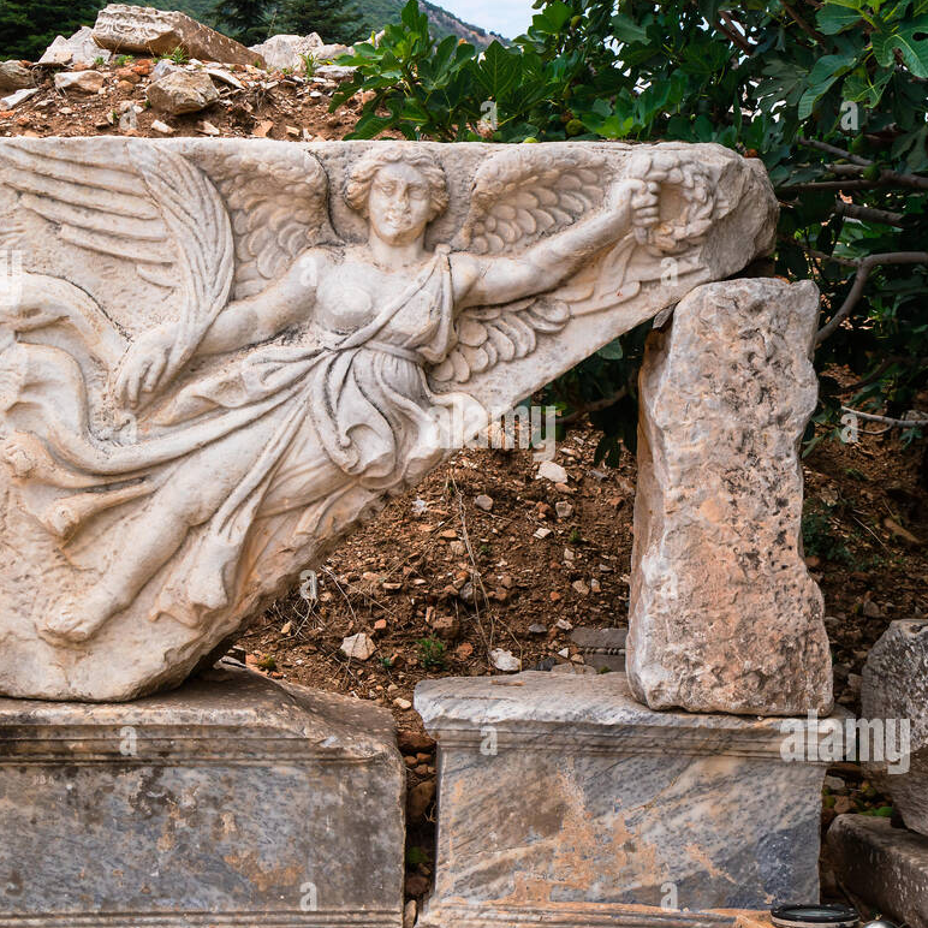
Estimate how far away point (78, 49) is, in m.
6.160
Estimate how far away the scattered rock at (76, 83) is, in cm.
580.1
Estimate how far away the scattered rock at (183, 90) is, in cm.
554.7
